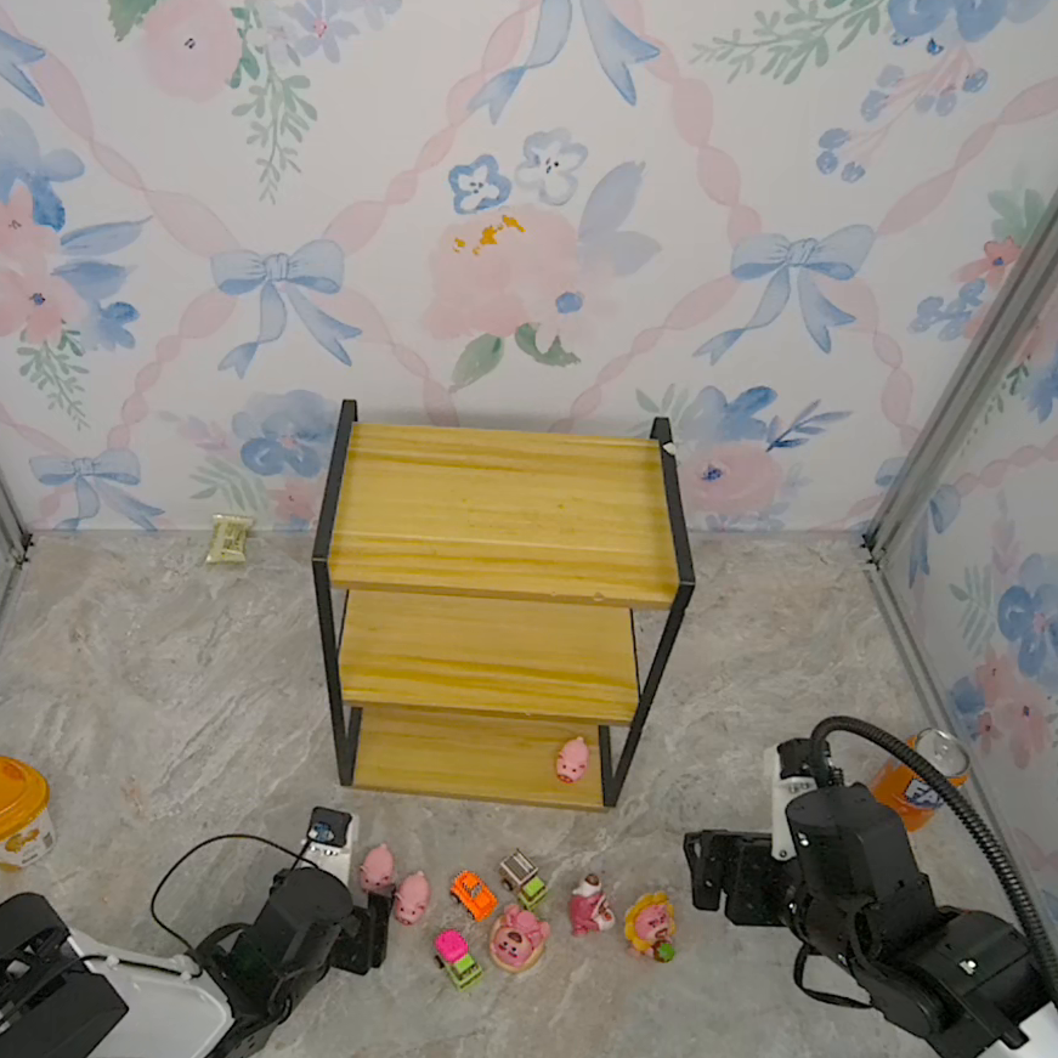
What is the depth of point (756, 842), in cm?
69.5
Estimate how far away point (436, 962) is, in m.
0.867
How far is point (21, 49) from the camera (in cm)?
80.9
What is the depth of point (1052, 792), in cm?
93.8
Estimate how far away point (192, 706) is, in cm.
106.1
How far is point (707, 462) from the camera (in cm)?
117.0
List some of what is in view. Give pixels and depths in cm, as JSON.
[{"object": "pink green toy car", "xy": [452, 944], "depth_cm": 85.5}, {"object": "pink pig toy on shelf", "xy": [572, 765], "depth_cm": 97.1}, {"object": "wooden three-tier shelf", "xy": [499, 616], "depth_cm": 91.8}, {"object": "green box toy truck", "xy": [518, 871], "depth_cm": 89.4}, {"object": "pink bear sunflower toy", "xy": [649, 922], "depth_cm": 84.8}, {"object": "small green packet", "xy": [227, 543], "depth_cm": 119.9}]
